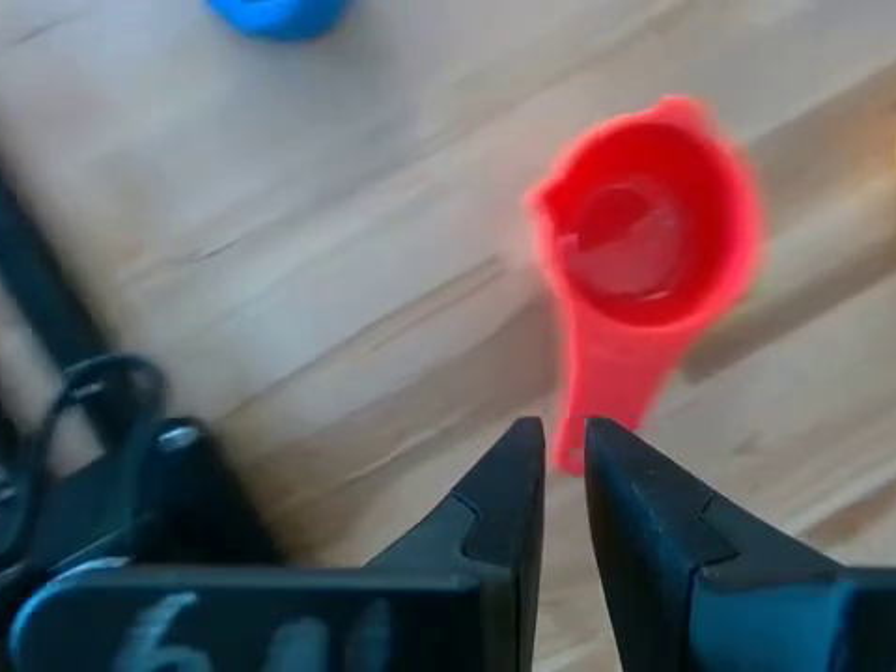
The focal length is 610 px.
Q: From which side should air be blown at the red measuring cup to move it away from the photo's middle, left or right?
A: left
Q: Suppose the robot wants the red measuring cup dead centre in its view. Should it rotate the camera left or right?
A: right
